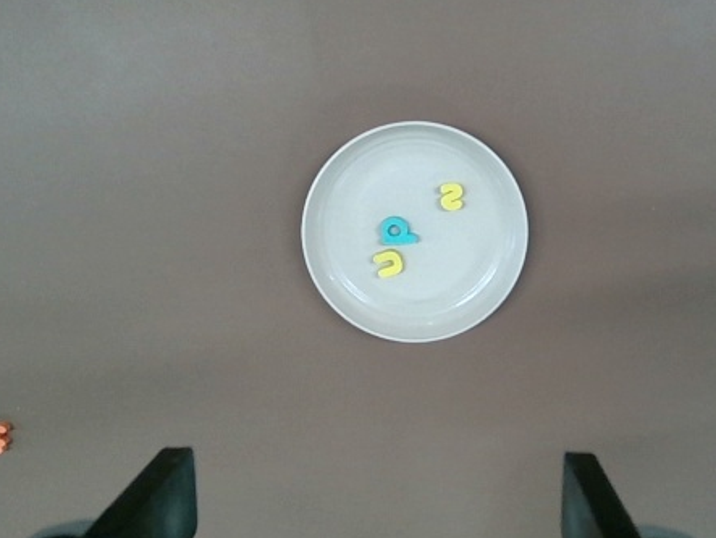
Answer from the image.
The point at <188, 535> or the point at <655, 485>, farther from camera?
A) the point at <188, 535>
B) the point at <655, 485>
B
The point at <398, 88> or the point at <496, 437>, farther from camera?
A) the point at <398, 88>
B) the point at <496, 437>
B
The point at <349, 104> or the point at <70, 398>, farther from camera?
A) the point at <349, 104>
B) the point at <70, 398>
B
